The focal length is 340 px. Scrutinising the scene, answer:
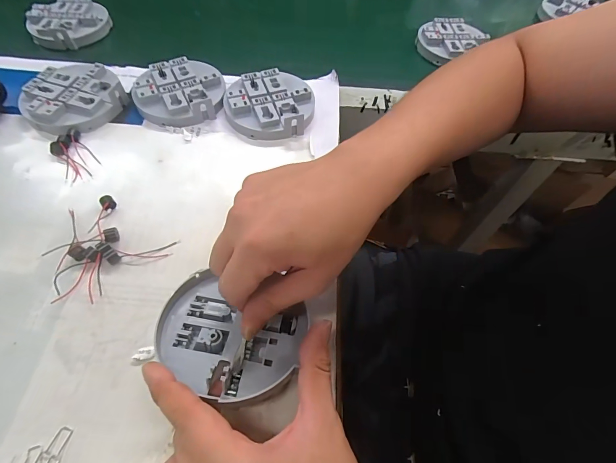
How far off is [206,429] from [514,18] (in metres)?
0.945

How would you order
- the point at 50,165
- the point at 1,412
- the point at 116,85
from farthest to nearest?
the point at 116,85, the point at 50,165, the point at 1,412

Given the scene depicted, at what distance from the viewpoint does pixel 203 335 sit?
0.234 meters

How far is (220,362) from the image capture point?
0.230 m

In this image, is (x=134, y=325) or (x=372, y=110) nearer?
(x=134, y=325)

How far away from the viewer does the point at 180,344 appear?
0.235 m

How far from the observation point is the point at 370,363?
0.388 metres

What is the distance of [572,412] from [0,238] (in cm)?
54.2

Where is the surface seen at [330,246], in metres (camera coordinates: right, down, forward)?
(0.013, 0.009, 0.198)

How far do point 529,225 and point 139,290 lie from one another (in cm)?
120.7

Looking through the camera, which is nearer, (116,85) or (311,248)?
(311,248)

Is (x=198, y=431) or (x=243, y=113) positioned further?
(x=243, y=113)

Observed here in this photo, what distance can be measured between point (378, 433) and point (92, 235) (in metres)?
0.341

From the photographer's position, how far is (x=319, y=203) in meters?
0.201

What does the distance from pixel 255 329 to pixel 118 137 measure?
28.2cm

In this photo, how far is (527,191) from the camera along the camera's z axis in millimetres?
519

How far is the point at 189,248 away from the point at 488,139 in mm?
285

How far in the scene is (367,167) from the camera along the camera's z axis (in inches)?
8.43

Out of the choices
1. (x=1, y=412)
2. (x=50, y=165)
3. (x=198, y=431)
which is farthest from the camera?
(x=50, y=165)

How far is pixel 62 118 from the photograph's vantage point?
0.355 metres

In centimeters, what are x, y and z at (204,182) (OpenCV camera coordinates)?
(-10.6, -5.0, 34.4)

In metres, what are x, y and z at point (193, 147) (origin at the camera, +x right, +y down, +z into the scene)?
(-0.123, -0.091, 0.365)

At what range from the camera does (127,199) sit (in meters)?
0.324
